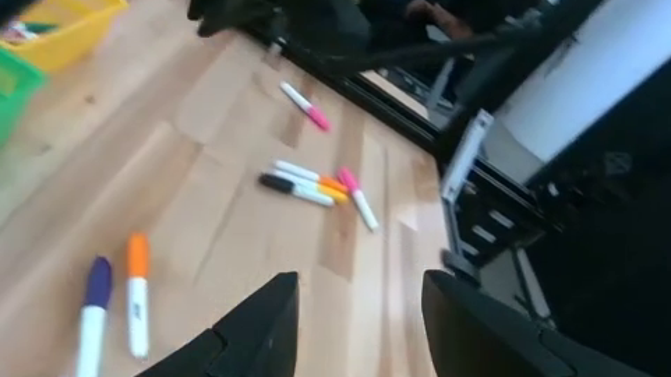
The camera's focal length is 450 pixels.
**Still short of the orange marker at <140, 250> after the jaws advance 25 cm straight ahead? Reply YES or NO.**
NO

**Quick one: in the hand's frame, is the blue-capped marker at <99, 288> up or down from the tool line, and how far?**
down by 7.9 cm

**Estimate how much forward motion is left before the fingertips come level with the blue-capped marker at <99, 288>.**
about 14.3 cm

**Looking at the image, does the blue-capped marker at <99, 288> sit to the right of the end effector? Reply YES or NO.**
NO

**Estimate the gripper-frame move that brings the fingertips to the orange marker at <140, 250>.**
left by 13.5 cm; down by 7.2 cm; forward by 18.2 cm

